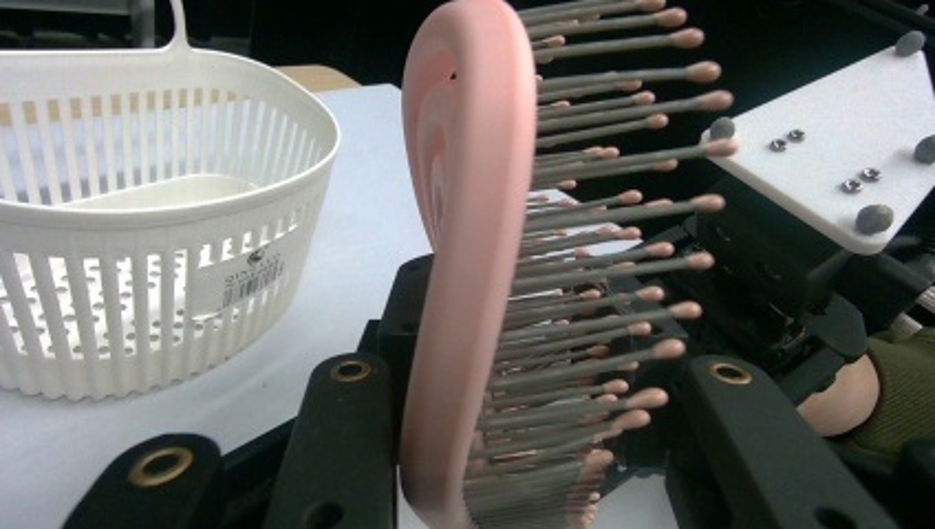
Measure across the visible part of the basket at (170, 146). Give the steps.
Physical span ≈ 15.6 cm
Opposite edges: (169, 45), (169, 382)
Span in pixels = 382 − 45 = 337 px
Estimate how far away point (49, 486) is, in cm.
16.8
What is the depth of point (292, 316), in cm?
26.5
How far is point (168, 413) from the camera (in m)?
0.200
